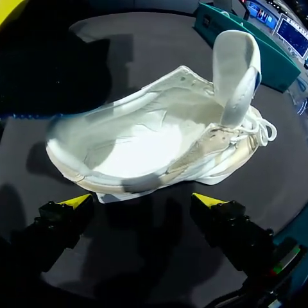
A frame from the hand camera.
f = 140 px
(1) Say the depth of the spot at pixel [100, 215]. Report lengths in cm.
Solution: 16.0 cm
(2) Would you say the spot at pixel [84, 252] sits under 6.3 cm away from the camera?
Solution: no
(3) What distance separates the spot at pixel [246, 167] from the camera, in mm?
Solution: 198 mm
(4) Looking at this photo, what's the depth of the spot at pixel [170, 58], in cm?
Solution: 27.0 cm
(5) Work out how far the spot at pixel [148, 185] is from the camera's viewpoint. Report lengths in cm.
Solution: 9.9 cm
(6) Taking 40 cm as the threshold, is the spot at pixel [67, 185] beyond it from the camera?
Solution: no
